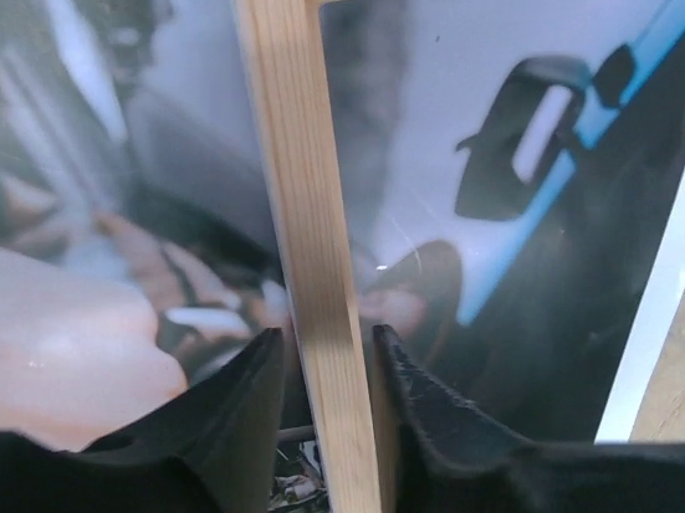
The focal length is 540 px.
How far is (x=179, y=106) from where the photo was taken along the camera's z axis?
0.141 metres

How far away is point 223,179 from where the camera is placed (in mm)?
152

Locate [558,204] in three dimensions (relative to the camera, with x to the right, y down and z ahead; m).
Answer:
(0.072, -0.017, 0.176)

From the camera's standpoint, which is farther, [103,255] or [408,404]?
[103,255]

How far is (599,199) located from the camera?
0.587 feet

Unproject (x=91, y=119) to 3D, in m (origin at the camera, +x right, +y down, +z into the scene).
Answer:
(-0.065, -0.035, 0.138)

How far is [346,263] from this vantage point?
16.1 cm

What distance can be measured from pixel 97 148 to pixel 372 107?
7.5cm

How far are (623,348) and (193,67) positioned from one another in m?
0.190

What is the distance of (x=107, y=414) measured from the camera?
0.580 feet

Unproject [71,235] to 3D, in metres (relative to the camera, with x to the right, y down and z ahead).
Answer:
(-0.075, -0.006, 0.150)

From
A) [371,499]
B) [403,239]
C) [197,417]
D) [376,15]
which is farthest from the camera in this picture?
[371,499]

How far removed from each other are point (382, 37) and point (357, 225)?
2.15 inches

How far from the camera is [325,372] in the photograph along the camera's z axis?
0.564 ft

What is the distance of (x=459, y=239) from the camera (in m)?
0.174

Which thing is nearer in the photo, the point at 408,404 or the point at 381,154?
the point at 408,404

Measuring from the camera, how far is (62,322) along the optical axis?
16.0cm

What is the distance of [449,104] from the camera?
154 millimetres

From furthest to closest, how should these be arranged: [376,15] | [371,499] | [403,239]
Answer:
[371,499] > [403,239] > [376,15]

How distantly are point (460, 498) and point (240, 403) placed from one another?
2.12 inches

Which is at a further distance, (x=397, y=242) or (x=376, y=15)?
(x=397, y=242)

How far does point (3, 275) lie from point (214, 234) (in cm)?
5.9
